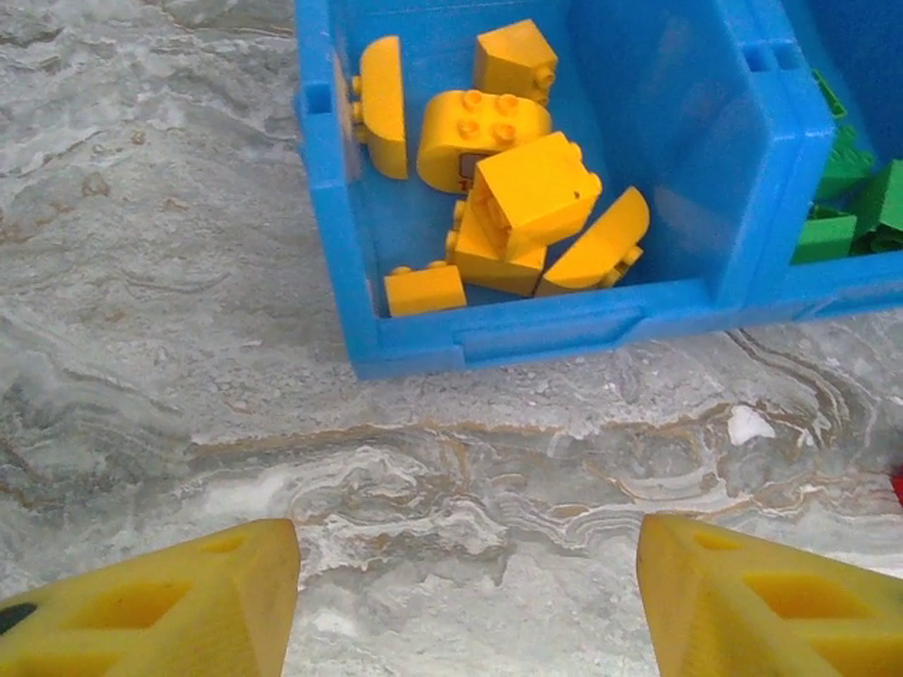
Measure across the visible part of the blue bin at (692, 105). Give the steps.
True size ≈ 16.3 cm
Edge pixels: (309, 188), (814, 188)
Size in pixels = 814 - 309 = 505 px
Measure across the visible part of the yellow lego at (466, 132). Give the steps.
True size ≈ 5.5 cm
Edge pixels: (418, 167), (515, 98)
Size in pixels = sqrt((515 - 418)^2 + (167 - 98)^2) = 119 px
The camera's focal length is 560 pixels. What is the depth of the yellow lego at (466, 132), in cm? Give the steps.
Distance = focal length * true size / size in pixels = 560 * 5.5 / 119 = 25.9 cm
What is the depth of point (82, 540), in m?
0.23
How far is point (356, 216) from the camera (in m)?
0.18
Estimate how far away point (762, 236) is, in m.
0.19
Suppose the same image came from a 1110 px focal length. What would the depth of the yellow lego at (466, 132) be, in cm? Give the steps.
Distance = focal length * true size / size in pixels = 1110 * 5.5 / 119 = 51.3 cm
